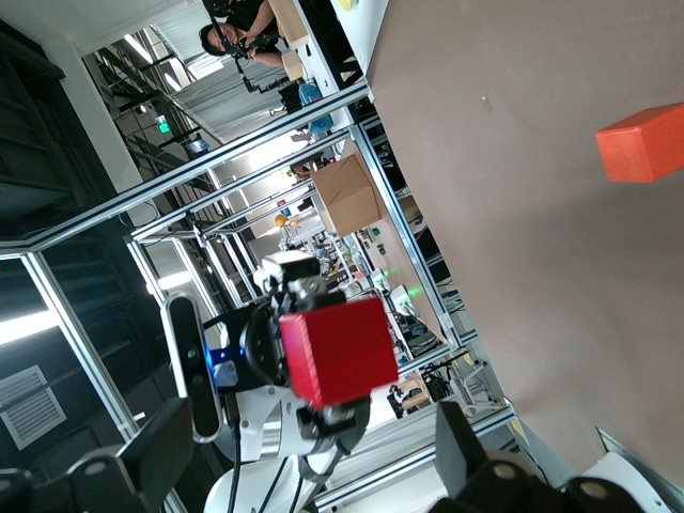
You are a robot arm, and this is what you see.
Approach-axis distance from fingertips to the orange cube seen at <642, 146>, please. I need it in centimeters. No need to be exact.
Roughly 18 centimeters.
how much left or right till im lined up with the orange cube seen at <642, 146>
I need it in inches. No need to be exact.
10 inches to the right.
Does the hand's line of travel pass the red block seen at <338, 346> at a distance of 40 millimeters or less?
Yes.
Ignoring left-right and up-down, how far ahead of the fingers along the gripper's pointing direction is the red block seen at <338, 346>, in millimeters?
Roughly 29 millimeters.
